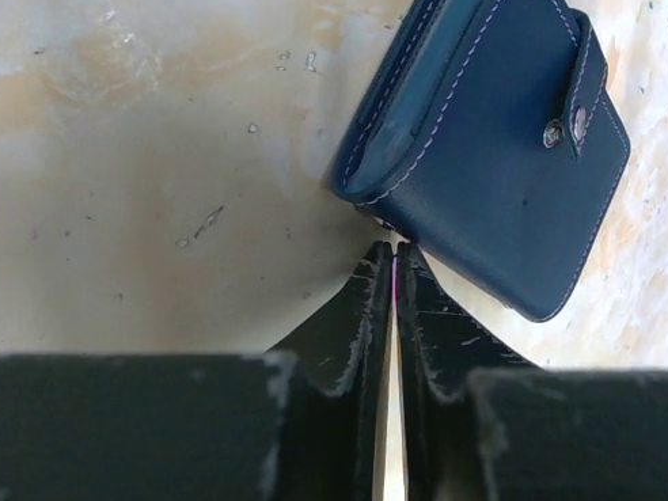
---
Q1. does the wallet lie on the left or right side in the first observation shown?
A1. right

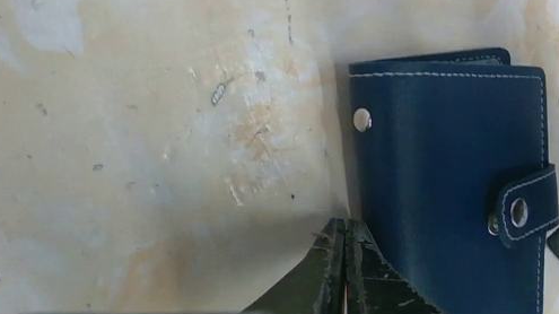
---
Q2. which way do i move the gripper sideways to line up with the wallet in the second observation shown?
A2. right

